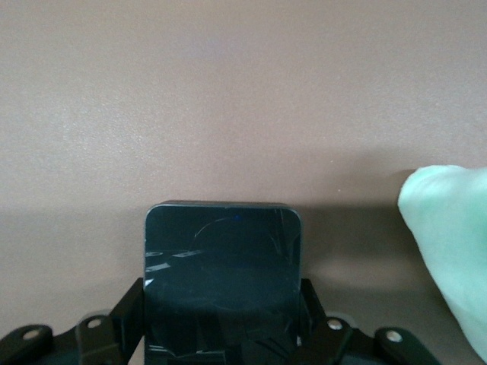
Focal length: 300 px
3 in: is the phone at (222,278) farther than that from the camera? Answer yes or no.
Yes.
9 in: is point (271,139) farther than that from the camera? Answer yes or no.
No.
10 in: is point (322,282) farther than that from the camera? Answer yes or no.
No.
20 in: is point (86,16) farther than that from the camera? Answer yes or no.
No.
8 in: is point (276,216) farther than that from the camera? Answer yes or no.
No.
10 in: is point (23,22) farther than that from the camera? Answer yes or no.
No.
